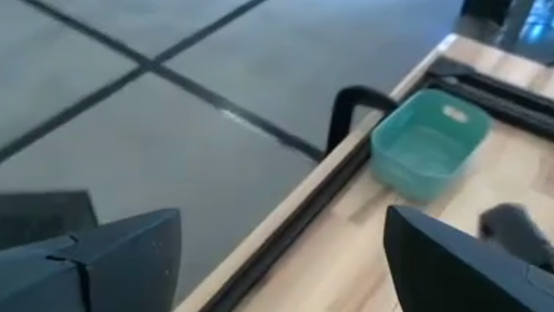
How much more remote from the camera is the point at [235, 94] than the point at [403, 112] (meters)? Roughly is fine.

About 1.5 m.

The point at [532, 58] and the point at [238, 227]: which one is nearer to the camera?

The point at [238, 227], I think.

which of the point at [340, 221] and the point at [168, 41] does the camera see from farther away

It's the point at [168, 41].

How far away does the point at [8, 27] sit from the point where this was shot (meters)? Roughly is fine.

It's 2.5 m away.

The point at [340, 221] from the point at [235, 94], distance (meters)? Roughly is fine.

I'd say 1.6 m.

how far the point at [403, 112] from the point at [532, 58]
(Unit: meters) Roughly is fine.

About 2.0 m, straight-line.

